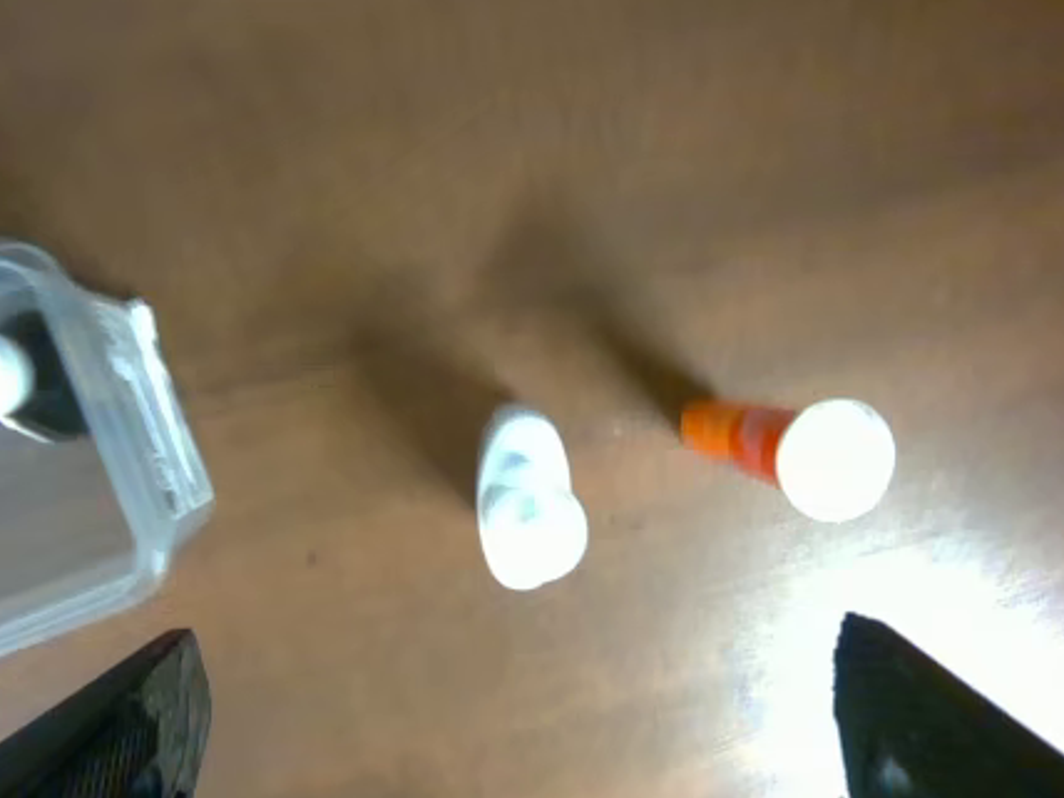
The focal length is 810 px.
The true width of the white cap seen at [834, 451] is 1.3 inches.
